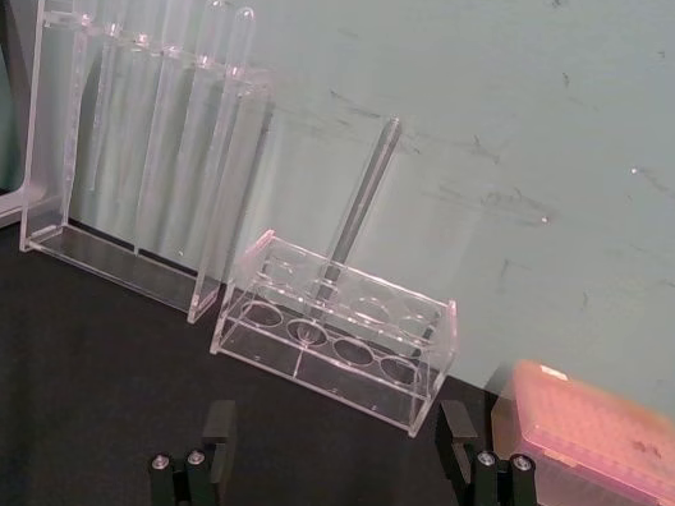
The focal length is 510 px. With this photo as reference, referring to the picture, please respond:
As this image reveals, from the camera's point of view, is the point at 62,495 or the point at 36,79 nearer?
the point at 62,495

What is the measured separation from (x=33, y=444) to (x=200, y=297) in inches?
5.97

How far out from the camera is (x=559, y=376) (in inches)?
14.89

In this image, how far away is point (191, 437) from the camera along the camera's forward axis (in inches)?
11.19

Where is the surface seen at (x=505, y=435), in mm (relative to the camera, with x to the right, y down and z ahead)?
(116, 126, 350)

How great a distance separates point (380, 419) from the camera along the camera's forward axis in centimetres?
34.8

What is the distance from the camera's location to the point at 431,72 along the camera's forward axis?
1.144ft

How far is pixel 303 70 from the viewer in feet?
1.203

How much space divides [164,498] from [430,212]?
0.297 metres

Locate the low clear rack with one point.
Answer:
(338, 332)

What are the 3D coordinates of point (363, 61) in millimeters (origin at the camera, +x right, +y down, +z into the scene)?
(18, -135, 356)

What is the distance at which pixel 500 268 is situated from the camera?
15.23 inches

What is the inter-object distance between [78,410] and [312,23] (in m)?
0.292

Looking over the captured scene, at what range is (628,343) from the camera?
1.266ft

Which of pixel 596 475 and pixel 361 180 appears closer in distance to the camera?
pixel 596 475

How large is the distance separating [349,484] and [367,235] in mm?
185

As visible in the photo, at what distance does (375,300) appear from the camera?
1.340ft
